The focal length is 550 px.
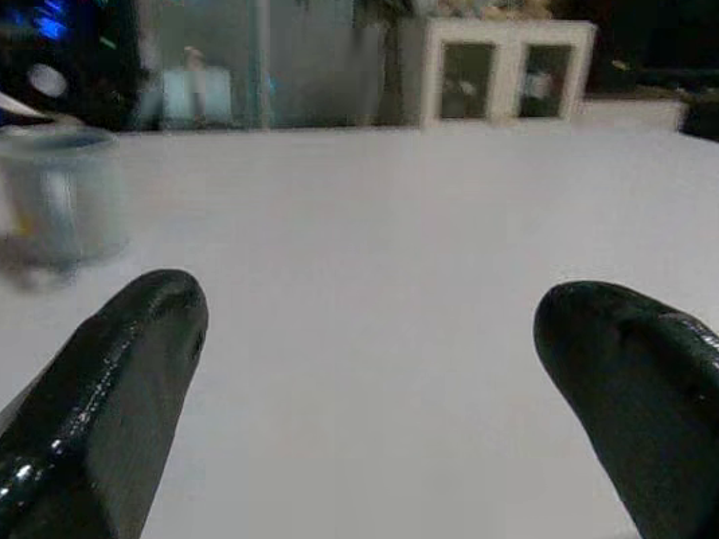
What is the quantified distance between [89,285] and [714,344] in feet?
1.129

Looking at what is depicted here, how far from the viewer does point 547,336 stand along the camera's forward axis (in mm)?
103

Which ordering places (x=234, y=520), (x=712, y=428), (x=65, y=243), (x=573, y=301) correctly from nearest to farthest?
(x=712, y=428) → (x=573, y=301) → (x=234, y=520) → (x=65, y=243)

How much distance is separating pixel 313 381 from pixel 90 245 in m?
0.203

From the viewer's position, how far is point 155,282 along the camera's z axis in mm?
88

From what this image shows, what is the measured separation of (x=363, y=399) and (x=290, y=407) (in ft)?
0.111

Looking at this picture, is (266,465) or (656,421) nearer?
(656,421)

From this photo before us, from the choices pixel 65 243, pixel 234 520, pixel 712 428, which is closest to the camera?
pixel 712 428

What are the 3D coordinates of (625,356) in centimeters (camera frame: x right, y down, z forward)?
(3.9, 1.3, 8.0)

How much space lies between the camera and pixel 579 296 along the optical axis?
0.093 meters

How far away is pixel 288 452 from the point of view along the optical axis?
0.220 meters

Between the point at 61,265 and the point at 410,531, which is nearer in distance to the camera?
the point at 410,531

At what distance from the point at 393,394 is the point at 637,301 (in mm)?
181

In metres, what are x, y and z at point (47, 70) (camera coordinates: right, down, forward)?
(-0.567, -0.362, 0.945)

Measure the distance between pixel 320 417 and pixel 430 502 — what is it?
0.061 metres

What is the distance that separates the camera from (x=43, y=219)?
1.127 ft

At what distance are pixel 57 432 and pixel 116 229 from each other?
1.168ft

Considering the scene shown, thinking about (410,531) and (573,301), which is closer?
(573,301)

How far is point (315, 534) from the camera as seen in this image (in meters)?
0.187

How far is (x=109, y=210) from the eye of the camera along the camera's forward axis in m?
0.370

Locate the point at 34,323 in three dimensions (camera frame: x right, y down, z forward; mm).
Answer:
(-184, 31, 296)

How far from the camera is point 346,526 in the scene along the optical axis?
19.0cm

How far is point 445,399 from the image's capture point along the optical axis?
0.254m
